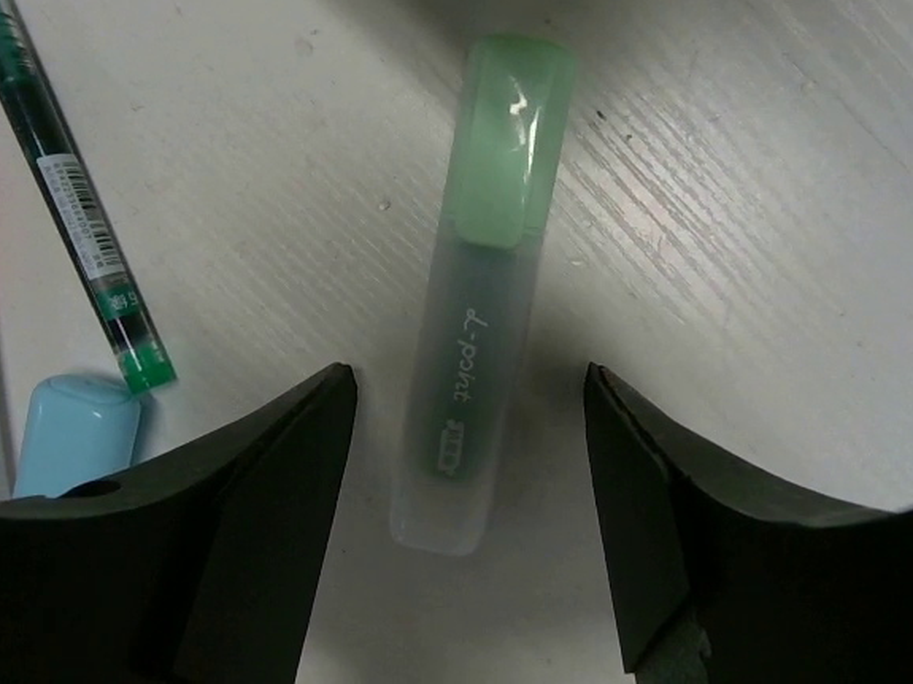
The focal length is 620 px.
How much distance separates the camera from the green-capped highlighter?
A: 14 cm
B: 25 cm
A
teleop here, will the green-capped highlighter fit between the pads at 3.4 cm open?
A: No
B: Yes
B
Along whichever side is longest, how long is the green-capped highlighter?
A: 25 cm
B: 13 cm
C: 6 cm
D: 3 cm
B
